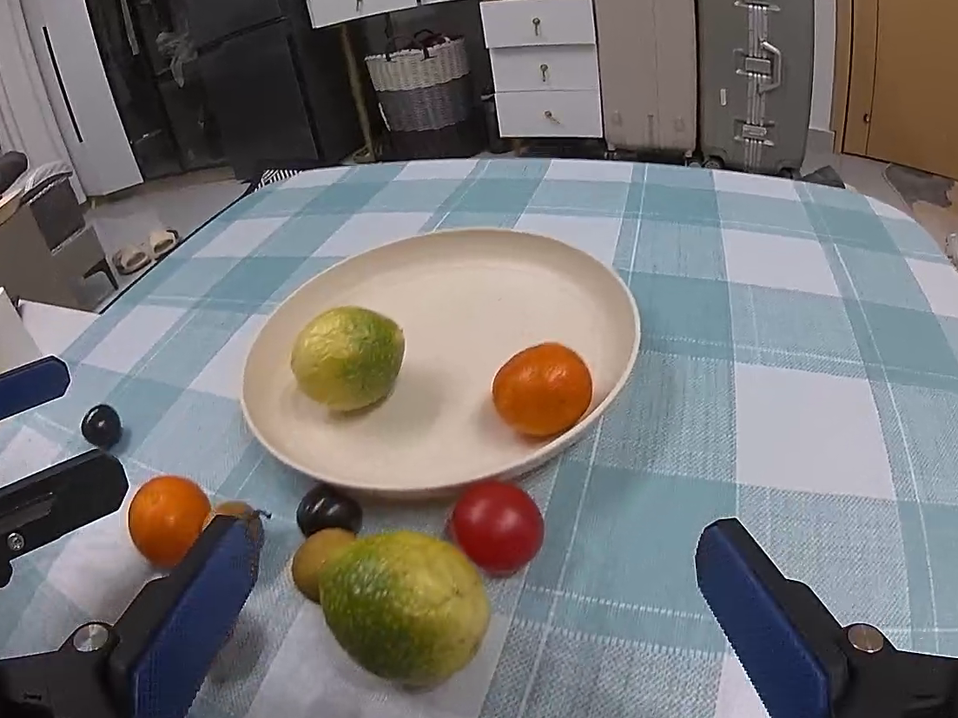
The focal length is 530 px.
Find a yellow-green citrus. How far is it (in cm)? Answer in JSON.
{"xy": [350, 356], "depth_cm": 24.1}
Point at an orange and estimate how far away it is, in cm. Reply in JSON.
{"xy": [541, 386], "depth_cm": 22.2}
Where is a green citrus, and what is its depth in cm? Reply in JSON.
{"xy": [402, 608], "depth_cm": 14.0}
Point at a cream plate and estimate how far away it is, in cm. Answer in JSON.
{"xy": [280, 421], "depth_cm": 26.0}
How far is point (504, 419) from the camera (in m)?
0.23
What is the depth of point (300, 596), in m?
0.20
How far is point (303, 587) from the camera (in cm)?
18.2
